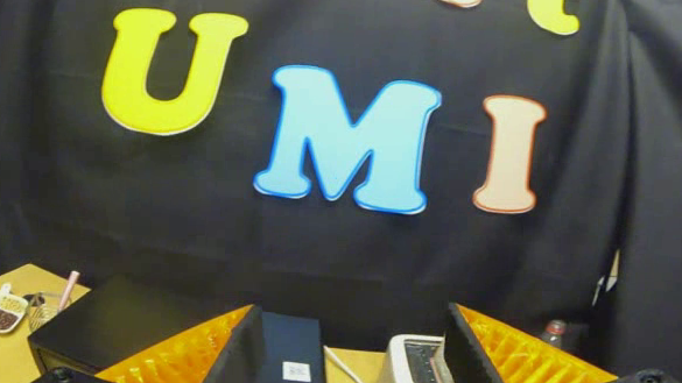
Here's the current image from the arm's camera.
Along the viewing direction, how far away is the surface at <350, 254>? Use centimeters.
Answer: 79.0cm
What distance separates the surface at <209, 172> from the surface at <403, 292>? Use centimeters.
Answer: 51.6cm
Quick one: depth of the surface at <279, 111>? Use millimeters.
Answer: 749mm
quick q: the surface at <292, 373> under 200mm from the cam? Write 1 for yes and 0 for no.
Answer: 0
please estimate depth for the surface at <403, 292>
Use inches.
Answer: 32.1in
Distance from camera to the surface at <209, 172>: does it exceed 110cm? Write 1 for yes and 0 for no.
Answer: 0
